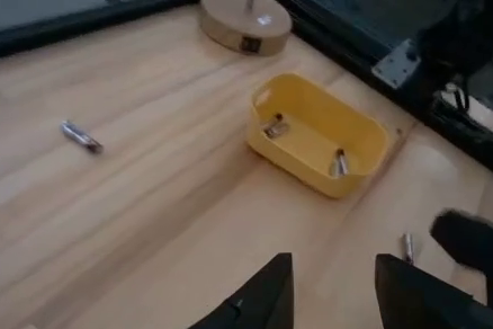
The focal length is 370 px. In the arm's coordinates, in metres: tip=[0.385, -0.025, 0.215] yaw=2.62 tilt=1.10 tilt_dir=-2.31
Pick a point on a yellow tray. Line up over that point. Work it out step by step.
Yellow tray: pixel (326, 127)
Spot straight below the gripper: below the image
Error right in the image ≈ 0.095 m
Error up in the image ≈ 0.321 m
Image right, in the arm's axes = (cos(yaw), sin(yaw)) = (cos(2.62), sin(2.62)) = (-0.867, 0.498)
Image up, in the arm's axes = (-sin(yaw), cos(yaw)) = (-0.498, -0.867)
Move = error right * image right + error up * image up = 0.095 * (-0.867, 0.498) + 0.321 * (-0.498, -0.867) = (-0.242, -0.231) m
Goal = tip + move = (0.385, -0.025) + (-0.242, -0.231) = (0.143, -0.256) m
Length of the move = sqrt((-0.242)^2 + (-0.231)^2) = 0.335 m
Already lined up (within 0.02 m)? 0.335 >= 0.02, so no
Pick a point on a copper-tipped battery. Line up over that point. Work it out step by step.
Copper-tipped battery: pixel (74, 133)
Spot straight below the gripper: below the image
Error right in the image ≈ -0.164 m
Error up in the image ≈ 0.223 m
Image right, in the arm's axes = (cos(yaw), sin(yaw)) = (cos(2.62), sin(2.62)) = (-0.867, 0.498)
Image up, in the arm's axes = (-sin(yaw), cos(yaw)) = (-0.498, -0.867)
Move = error right * image right + error up * image up = -0.164 * (-0.867, 0.498) + 0.223 * (-0.498, -0.867) = (0.031, -0.275) m
Goal = tip + move = (0.385, -0.025) + (0.031, -0.275) = (0.416, -0.300) m
Length of the move = sqrt(0.031^2 + (-0.275)^2) = 0.277 m
Already lined up (within 0.02 m)? 0.277 >= 0.02, so no
